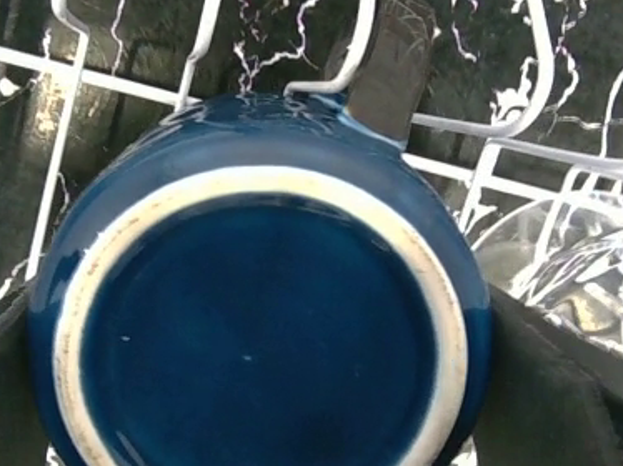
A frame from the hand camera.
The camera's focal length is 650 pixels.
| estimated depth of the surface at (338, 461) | 11.3 cm |
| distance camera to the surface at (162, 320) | 10.5 cm |
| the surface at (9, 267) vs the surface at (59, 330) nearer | the surface at (59, 330) |
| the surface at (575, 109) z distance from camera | 21.6 cm |
